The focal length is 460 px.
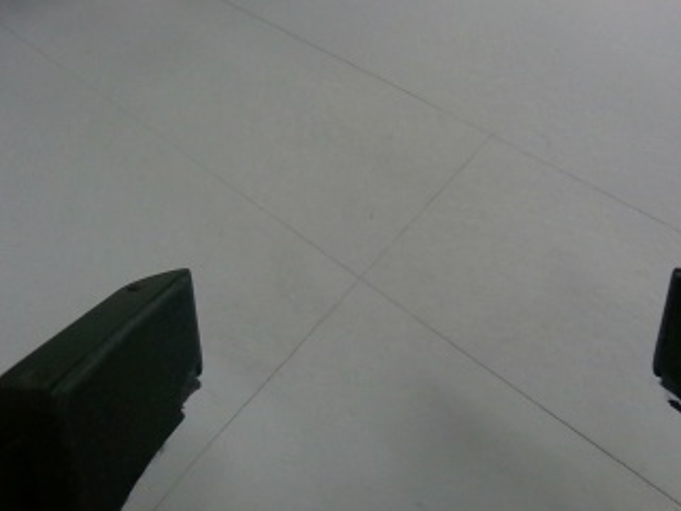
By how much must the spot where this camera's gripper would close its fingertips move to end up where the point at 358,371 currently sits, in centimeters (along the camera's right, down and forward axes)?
(-1.3, 3.4, 4.9)

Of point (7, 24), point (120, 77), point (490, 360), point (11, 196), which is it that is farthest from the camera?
point (7, 24)

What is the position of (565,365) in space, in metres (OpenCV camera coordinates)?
(0.077, 0.038, 0.152)

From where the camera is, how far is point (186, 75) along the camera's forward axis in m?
0.247

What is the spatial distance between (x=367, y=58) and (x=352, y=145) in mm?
61

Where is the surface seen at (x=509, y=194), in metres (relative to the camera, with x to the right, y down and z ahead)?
(0.071, -0.026, 0.189)

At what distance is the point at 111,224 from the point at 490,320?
0.521 feet

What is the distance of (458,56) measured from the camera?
0.772 feet

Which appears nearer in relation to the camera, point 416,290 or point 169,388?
point 169,388

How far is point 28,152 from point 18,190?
2.3 cm

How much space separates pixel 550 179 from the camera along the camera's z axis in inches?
7.52

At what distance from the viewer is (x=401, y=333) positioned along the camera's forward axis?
6.48 inches

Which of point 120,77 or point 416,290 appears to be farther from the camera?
point 120,77

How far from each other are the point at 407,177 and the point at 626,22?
0.530ft

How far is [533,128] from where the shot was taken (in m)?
0.206

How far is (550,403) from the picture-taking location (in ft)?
0.479

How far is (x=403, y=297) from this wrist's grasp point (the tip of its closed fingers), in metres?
0.062

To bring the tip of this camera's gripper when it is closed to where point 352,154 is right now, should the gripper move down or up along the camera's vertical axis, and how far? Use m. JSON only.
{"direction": "up", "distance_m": 0.052}

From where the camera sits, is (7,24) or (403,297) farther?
(7,24)

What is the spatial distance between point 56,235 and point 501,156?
19.2 cm

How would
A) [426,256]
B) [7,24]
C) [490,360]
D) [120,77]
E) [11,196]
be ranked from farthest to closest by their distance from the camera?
[7,24]
[120,77]
[11,196]
[426,256]
[490,360]

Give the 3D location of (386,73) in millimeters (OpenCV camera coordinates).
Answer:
(24, -93, 234)

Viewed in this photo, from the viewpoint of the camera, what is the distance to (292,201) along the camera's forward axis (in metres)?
0.200

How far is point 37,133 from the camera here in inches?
9.23

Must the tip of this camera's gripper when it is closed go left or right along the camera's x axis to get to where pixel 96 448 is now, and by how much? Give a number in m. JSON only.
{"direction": "left", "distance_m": 0.052}

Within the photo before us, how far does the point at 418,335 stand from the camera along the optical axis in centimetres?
16.3
